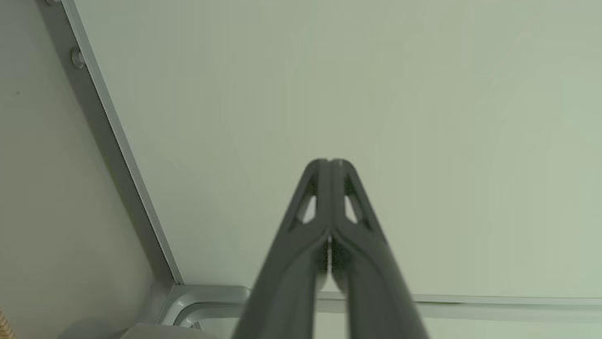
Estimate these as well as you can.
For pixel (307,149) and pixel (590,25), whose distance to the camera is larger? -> pixel (307,149)
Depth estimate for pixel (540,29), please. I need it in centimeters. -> 48.4
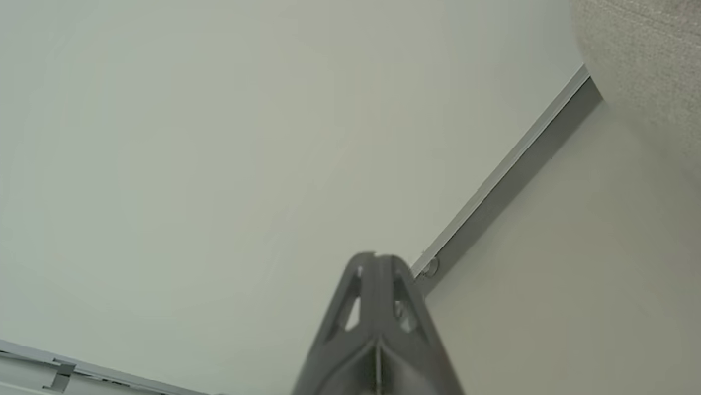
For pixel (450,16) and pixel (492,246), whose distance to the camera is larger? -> pixel (492,246)
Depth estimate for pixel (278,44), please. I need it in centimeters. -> 58.4
